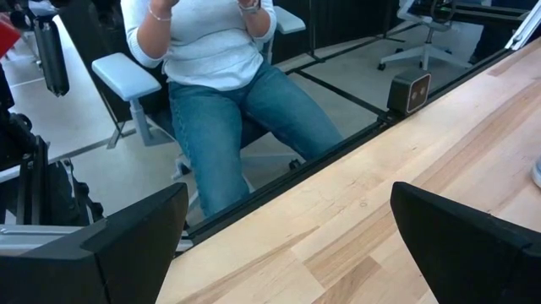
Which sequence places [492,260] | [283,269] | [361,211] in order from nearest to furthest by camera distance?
[492,260] < [283,269] < [361,211]

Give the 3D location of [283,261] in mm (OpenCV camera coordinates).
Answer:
(10, 90, 226)

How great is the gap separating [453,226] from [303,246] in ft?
0.563

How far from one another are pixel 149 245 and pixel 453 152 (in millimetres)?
330

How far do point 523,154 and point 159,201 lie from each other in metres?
0.372

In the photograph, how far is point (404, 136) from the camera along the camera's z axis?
33.4cm

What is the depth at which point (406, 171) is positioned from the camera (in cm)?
29.0

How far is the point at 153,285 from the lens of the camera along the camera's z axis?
0.269ft

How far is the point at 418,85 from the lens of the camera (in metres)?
0.337

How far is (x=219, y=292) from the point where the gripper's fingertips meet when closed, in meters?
0.146

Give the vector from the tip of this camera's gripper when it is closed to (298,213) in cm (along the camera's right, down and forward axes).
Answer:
(1.6, 4.0, 15.3)

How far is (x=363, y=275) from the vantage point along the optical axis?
0.211 meters

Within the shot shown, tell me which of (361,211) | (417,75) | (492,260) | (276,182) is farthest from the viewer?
(417,75)

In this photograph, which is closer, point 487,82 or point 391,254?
point 391,254

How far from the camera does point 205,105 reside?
625 millimetres

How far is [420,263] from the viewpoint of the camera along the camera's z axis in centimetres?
9.0

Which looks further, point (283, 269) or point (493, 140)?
point (493, 140)

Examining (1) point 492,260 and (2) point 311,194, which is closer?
(1) point 492,260

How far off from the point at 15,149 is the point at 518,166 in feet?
1.874

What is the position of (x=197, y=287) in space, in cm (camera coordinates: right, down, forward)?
(-5.8, 10.7, 21.6)

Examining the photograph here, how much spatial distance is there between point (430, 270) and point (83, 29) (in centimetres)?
93.9

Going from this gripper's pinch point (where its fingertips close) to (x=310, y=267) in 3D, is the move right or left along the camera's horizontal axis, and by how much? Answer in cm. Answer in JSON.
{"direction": "right", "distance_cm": 2.1}

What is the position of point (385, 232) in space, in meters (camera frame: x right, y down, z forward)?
(0.100, 0.070, 0.237)

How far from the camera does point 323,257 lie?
0.225m

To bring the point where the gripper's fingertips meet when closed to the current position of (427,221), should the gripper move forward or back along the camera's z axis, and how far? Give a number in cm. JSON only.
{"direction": "back", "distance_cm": 2.3}

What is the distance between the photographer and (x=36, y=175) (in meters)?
0.323

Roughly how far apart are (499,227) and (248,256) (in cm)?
19.5
